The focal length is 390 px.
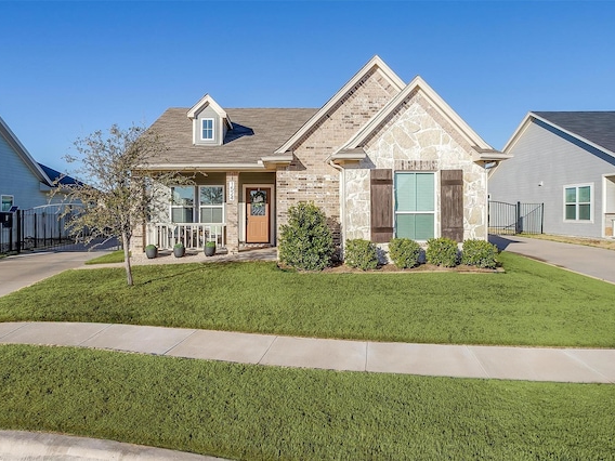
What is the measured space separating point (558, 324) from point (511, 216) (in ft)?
71.3

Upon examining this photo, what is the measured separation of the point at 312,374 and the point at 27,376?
337 centimetres

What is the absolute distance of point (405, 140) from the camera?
11.5 m

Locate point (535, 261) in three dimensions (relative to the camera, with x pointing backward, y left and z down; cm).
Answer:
(-1263, -727, 98)

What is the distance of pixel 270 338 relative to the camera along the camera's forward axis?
6063mm

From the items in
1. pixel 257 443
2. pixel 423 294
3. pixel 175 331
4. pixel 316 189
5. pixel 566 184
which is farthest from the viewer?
pixel 566 184

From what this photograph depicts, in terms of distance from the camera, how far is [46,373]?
455 centimetres

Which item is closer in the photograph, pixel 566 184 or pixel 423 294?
pixel 423 294

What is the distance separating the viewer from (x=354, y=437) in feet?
11.1

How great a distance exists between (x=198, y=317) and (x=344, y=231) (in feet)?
19.3

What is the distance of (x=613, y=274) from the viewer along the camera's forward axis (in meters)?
10.9

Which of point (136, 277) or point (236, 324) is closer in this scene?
point (236, 324)

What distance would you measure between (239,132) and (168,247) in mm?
5949

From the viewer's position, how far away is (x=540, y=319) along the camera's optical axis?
690 centimetres

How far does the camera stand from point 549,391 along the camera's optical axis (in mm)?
4316

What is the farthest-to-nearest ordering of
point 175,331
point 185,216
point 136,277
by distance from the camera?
point 185,216, point 136,277, point 175,331

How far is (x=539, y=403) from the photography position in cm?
402

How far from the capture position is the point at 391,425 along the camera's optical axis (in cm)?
355

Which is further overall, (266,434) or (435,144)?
(435,144)

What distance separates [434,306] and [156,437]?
5.71 metres

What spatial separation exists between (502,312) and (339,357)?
12.4 ft

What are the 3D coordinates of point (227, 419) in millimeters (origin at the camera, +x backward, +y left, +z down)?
(-3619, 749, 1771)

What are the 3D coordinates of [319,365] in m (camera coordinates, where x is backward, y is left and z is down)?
(-5.01, -0.16, 1.74)
